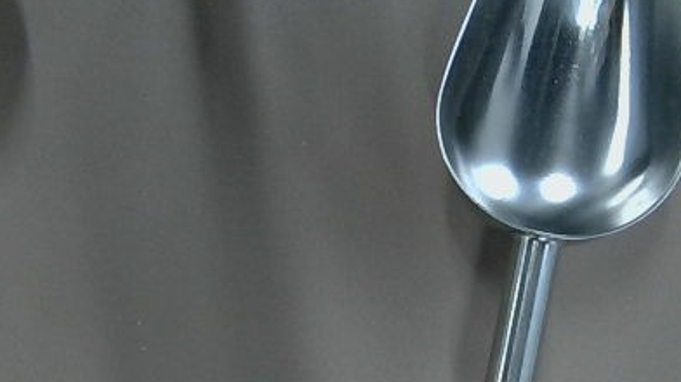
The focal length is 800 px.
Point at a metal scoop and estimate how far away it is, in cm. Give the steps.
Pixel: (567, 84)
Opposite edges: (466, 192), (667, 192)
Apparent size = 667 - 466 = 201 px
Actual size ≈ 7.5 cm
Depth = focal length · actual size / apparent size = 800 · 7.5 / 201 = 29.9 cm
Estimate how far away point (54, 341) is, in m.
0.369
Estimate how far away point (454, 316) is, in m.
0.353
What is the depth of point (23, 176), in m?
0.368
